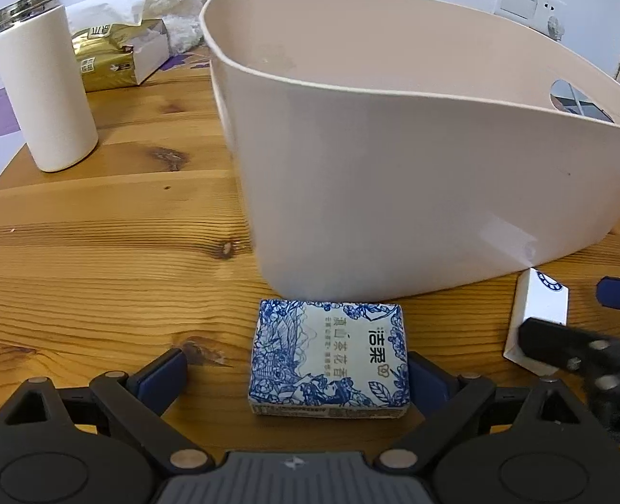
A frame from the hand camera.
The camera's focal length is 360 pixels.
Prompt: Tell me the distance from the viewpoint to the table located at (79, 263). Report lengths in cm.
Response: 18.4 cm

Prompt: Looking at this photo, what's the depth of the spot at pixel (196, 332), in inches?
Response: 6.4 in

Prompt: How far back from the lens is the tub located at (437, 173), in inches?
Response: 4.0 in

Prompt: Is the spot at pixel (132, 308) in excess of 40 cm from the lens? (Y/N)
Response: N

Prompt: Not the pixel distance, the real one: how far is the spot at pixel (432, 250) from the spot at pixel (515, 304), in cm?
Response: 8.1 cm

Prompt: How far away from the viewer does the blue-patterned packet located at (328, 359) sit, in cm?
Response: 13.1 cm

